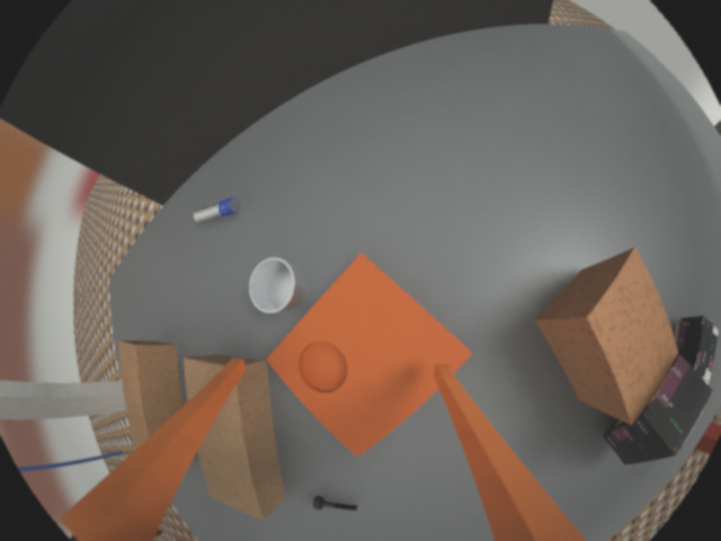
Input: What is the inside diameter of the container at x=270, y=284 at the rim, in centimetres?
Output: 3 centimeters
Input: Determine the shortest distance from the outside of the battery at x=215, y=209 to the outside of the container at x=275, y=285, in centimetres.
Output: 7 centimeters
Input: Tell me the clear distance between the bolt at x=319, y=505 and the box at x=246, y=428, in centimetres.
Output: 3 centimeters
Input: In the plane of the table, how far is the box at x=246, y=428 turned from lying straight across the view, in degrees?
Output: 87°
